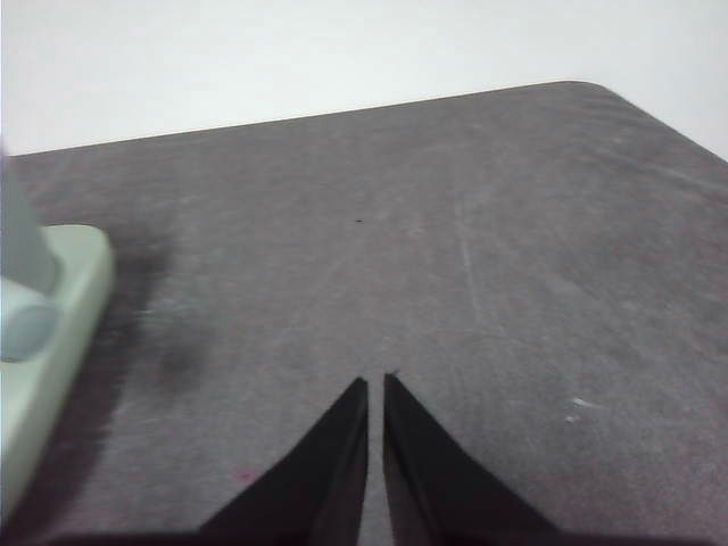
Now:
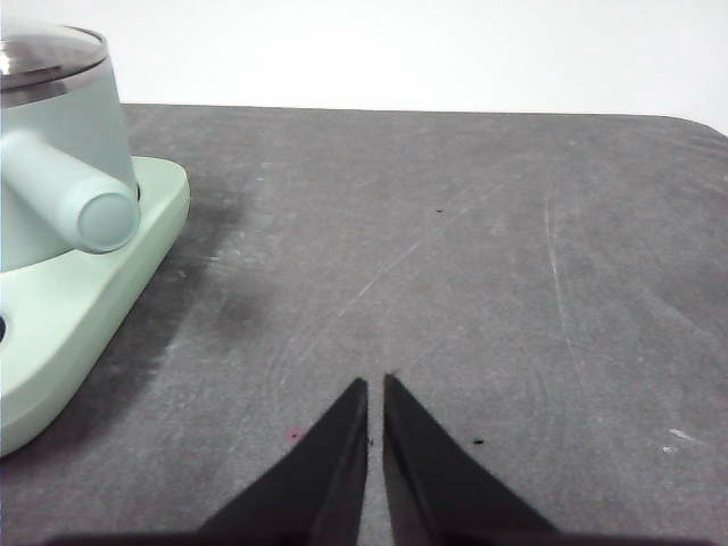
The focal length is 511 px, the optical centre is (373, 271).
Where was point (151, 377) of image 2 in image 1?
[102, 446]
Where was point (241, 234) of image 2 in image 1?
[171, 281]
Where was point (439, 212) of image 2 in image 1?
[359, 222]
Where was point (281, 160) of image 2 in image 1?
[201, 192]
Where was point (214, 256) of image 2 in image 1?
[147, 309]
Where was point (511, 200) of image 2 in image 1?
[424, 198]
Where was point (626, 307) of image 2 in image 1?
[531, 289]
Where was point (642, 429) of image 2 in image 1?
[548, 404]
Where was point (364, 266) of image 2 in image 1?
[293, 292]
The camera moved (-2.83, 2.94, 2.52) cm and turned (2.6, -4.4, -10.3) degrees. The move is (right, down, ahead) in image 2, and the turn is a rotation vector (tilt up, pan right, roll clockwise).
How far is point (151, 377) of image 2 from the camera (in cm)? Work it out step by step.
Match in image 1: (102, 446)
Lens distortion: small
With the camera's turn undone = (102, 446) rotated by (-2.6, 4.4, 10.3) degrees = (119, 418)
Shift in y = 418 - 377 = 41 px
Pixels from centre = 418 - 271 = 147 px
Depth = (focal length · move down - pixels from centre · move ahead) / shift = (511 · 2.94 - 147 · 2.52) / 41 = (1502.34 - 370.44) / 41 = 1131.9 / 41 = 27.6 cm
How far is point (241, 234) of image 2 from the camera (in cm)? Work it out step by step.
Match in image 1: (171, 281)
Lens distortion: small
With the camera's turn undone = (171, 281) rotated by (-2.6, 4.4, 10.3) degrees = (214, 272)
Shift in y = 272 - 234 = 38 px
Pixels from centre = 272 - 271 = 1 px
Depth = (focal length · move down - pixels from centre · move ahead) / shift = (511 · 2.94 - 1 · 2.52) / 38 = (1502.34 - 2.52) / 38 = 1499.82 / 38 = 39.5 cm
